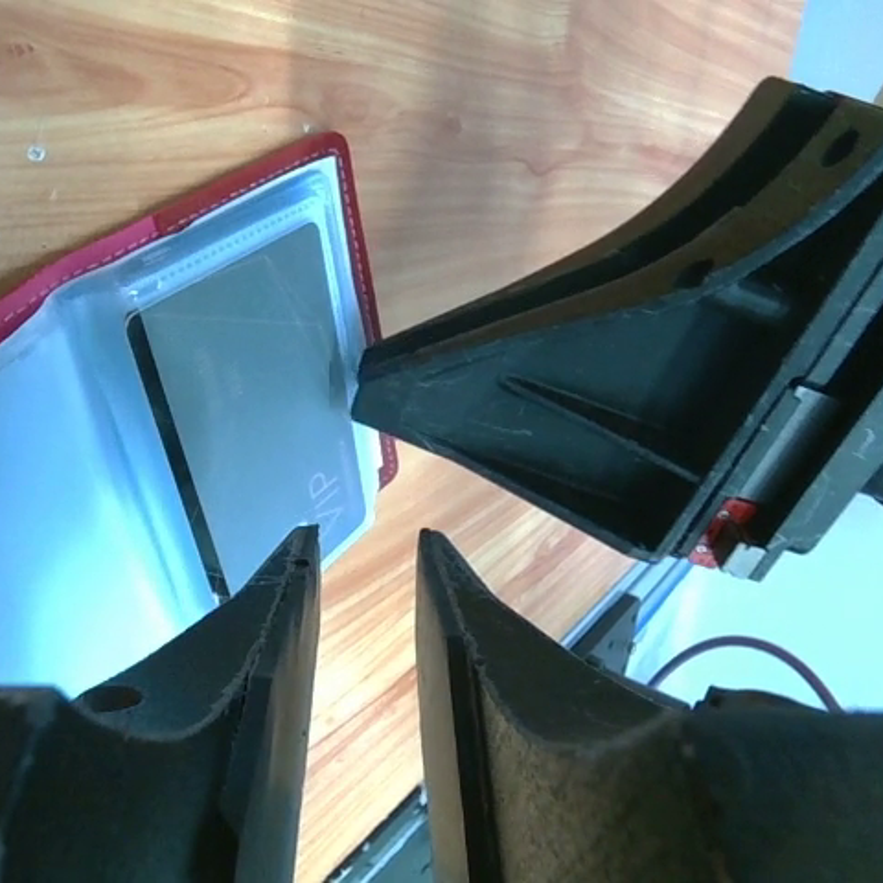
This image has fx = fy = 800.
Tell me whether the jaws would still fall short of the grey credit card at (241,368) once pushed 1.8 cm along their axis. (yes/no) Yes
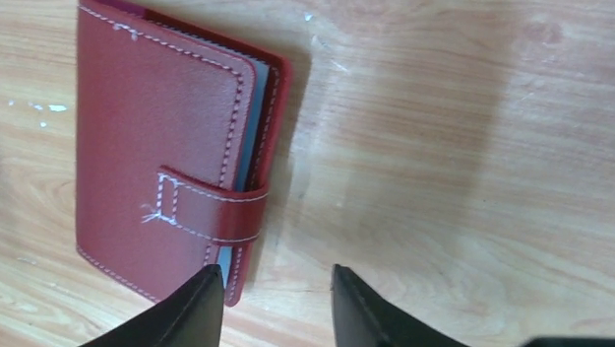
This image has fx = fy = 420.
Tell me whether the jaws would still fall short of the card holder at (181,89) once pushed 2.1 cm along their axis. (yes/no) Yes
